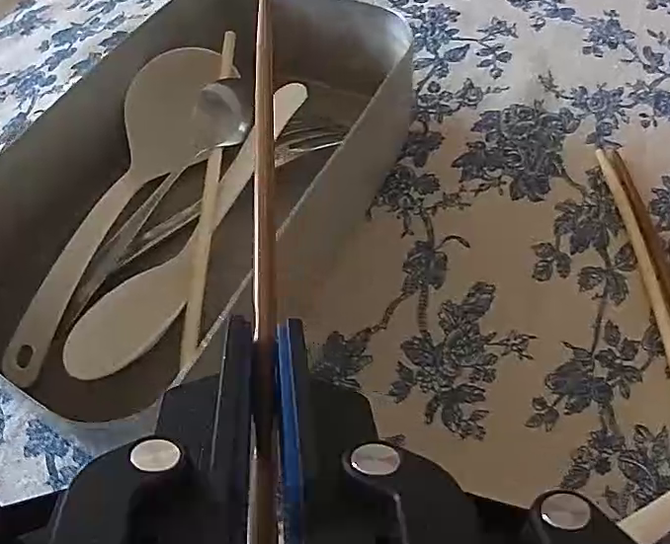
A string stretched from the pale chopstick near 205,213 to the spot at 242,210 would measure 17mm.
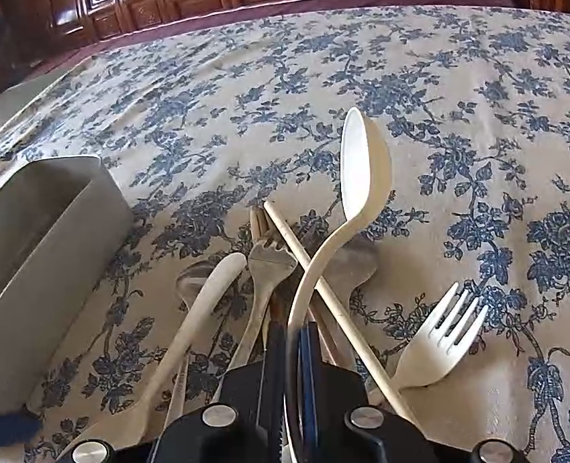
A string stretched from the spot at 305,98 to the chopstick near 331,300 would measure 239mm.
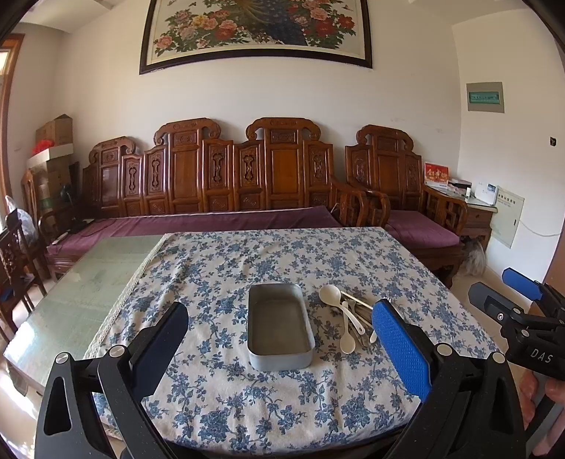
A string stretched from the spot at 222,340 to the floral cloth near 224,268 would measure 287mm.
